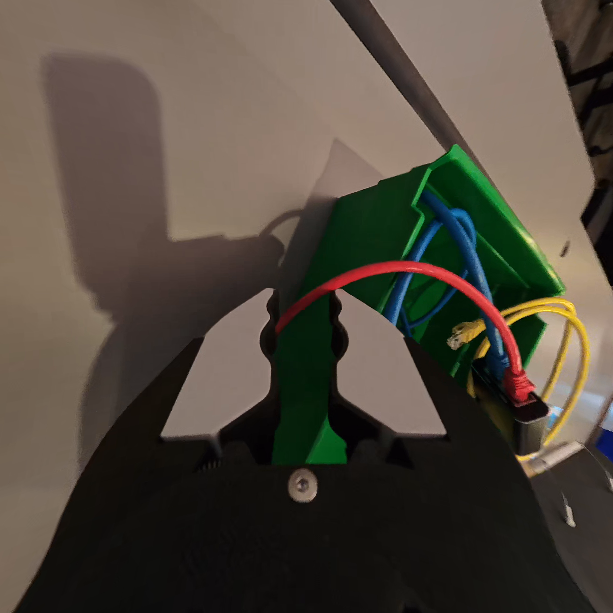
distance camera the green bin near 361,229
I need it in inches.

6.5 inches

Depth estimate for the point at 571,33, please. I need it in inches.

53.9 inches

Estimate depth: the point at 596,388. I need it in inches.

37.9 inches

